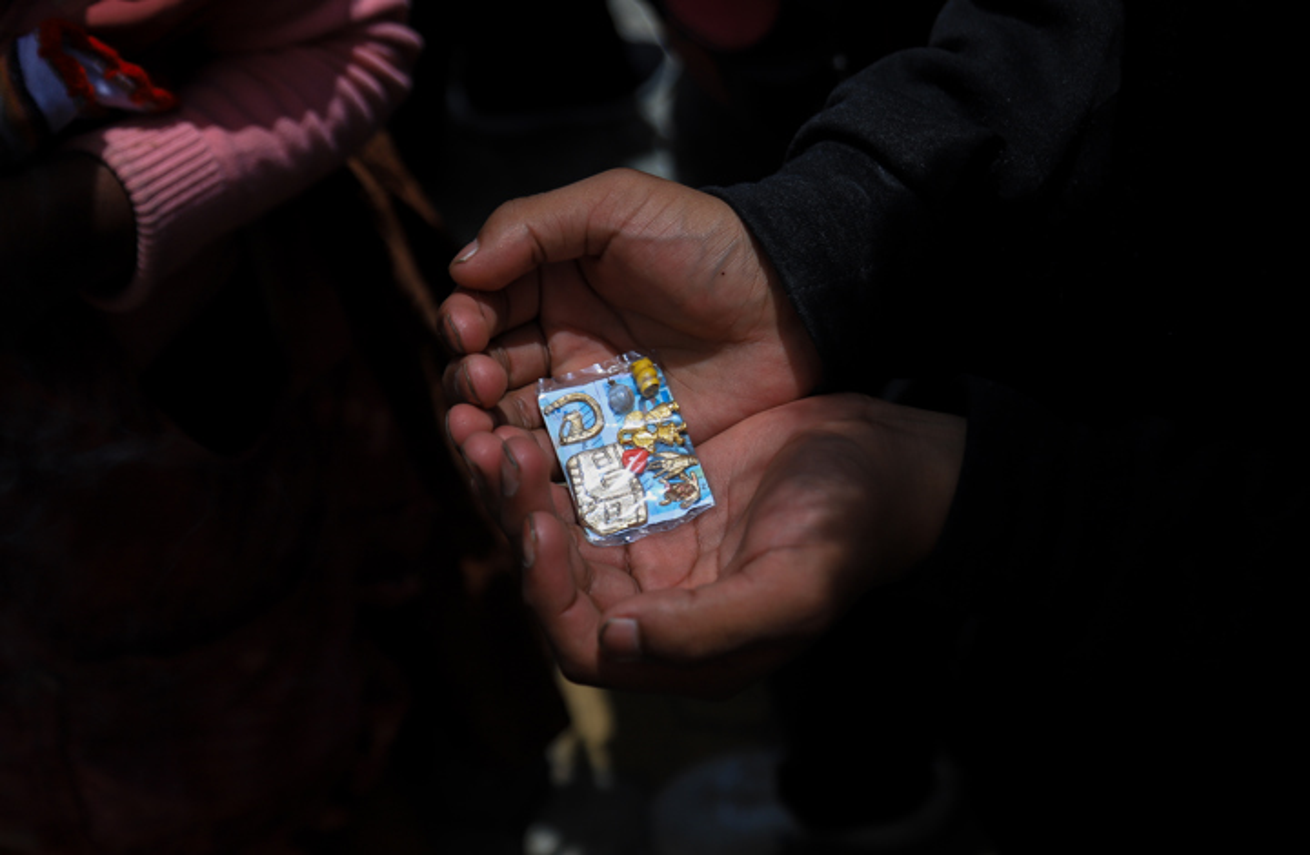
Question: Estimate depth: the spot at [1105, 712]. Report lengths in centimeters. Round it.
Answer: 27 centimeters

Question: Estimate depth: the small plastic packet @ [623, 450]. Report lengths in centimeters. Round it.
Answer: 30 centimeters

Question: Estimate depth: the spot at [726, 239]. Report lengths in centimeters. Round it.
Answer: 29 centimeters

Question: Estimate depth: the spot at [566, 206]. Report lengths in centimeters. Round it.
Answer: 28 centimeters

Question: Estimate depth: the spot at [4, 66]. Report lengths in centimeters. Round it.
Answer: 24 centimeters

